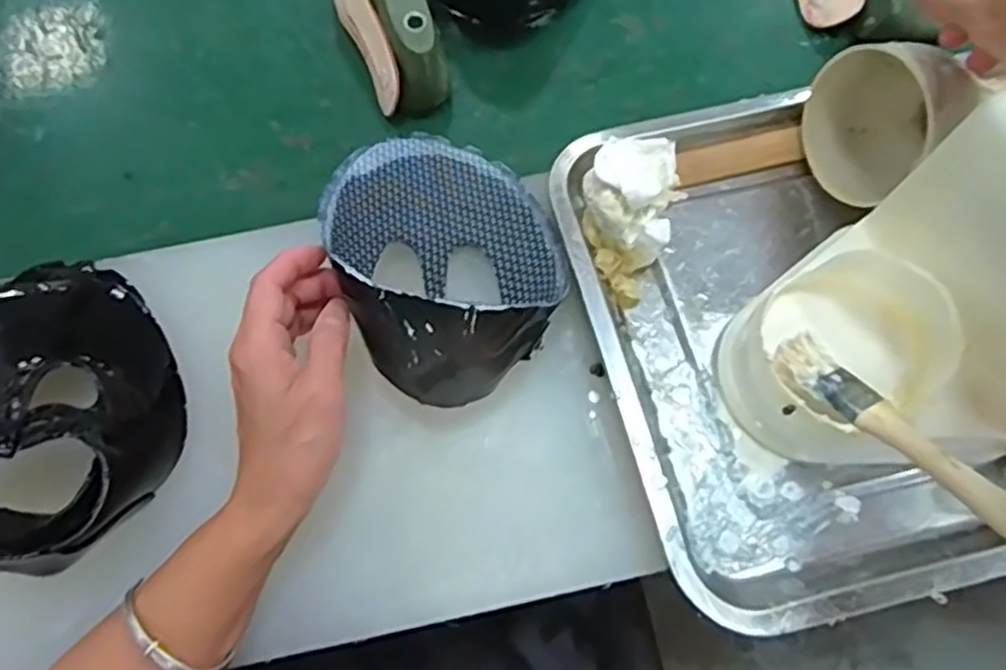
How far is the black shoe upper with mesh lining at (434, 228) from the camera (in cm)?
44.0
